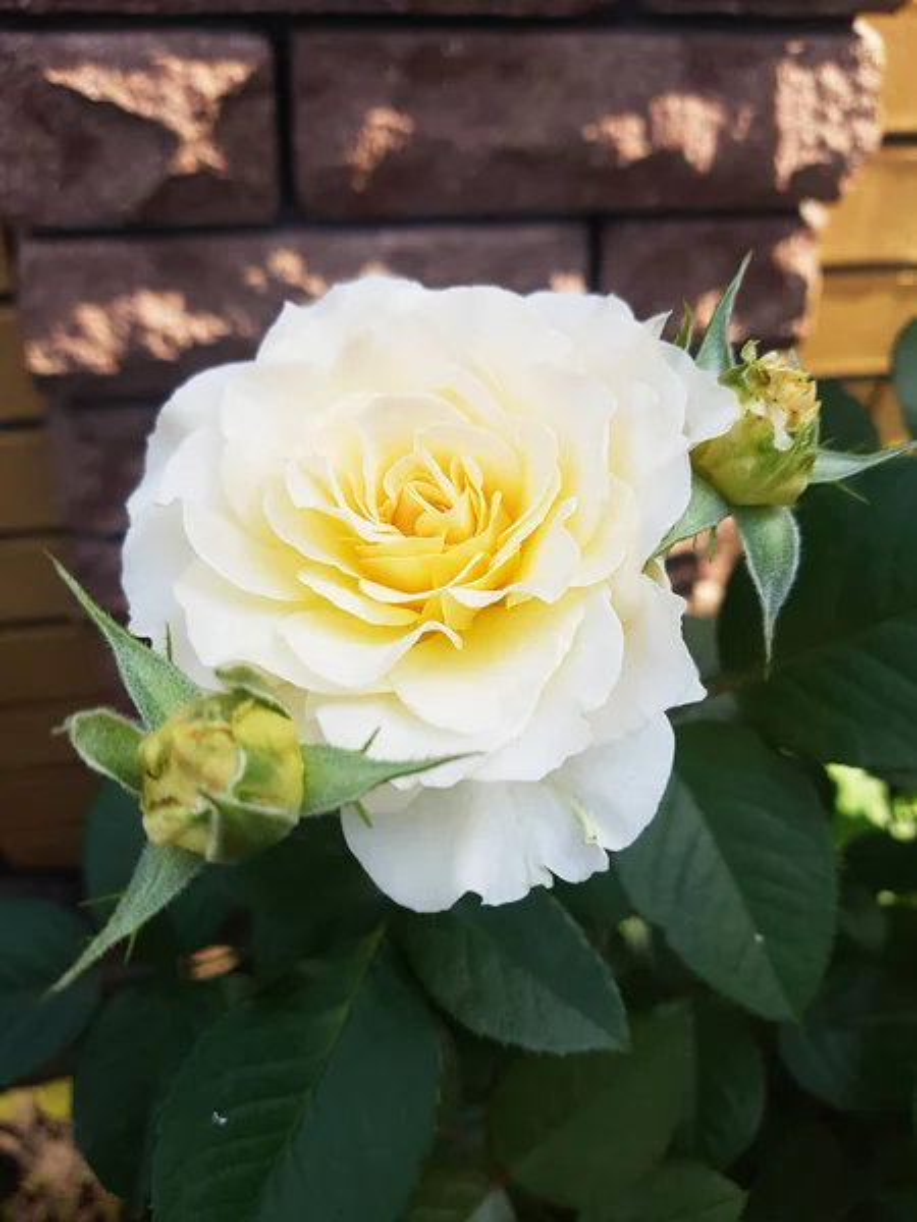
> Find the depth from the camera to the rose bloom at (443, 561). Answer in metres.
Maybe 0.264 m.
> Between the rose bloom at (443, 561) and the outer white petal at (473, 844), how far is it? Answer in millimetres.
Best guess: 44 mm.
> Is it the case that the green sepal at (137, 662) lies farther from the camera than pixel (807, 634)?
Nope
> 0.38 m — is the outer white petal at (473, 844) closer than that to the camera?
Yep
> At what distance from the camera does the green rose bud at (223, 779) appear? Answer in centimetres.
I'd estimate 23.1 cm.
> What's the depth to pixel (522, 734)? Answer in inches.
Around 9.8 in.
